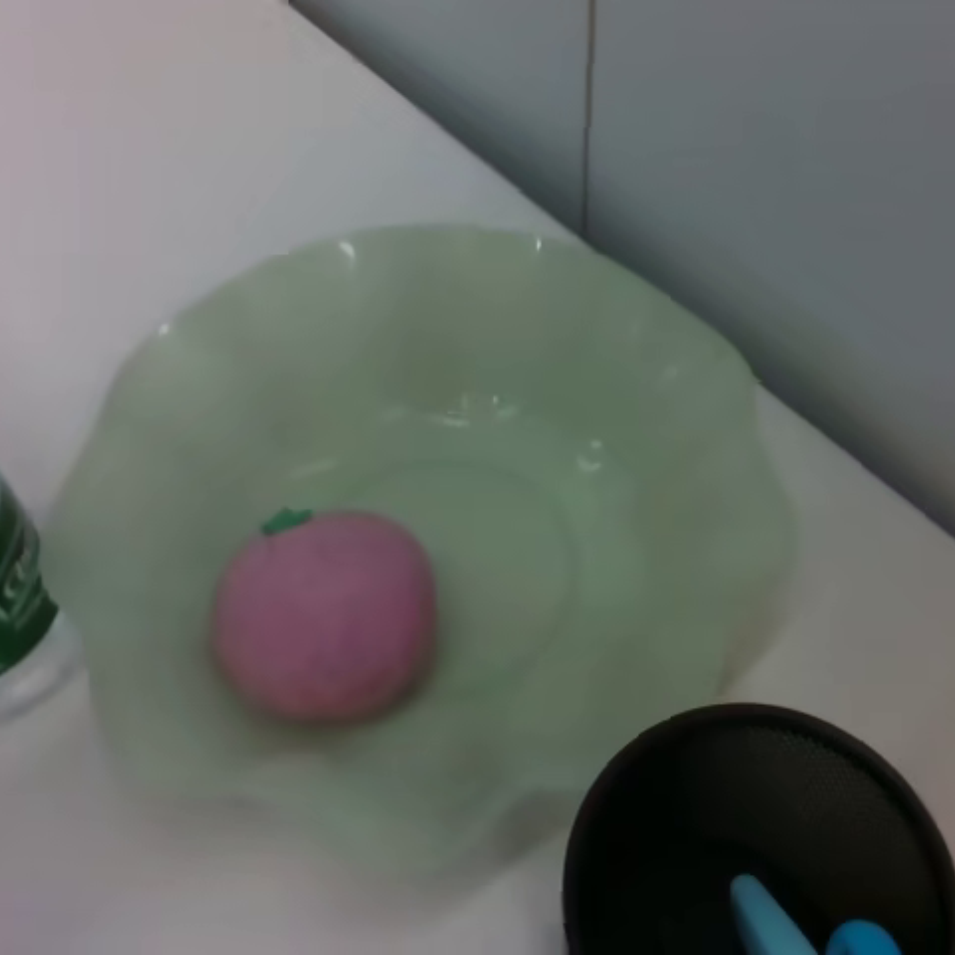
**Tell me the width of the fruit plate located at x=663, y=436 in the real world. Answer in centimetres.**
20.9 centimetres or so.

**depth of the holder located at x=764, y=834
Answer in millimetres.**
Maybe 287 millimetres.

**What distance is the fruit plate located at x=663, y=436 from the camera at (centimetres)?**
Looks like 40.2 centimetres.

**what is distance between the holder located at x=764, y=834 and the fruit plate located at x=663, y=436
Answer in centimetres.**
Somewhere around 15.2 centimetres.

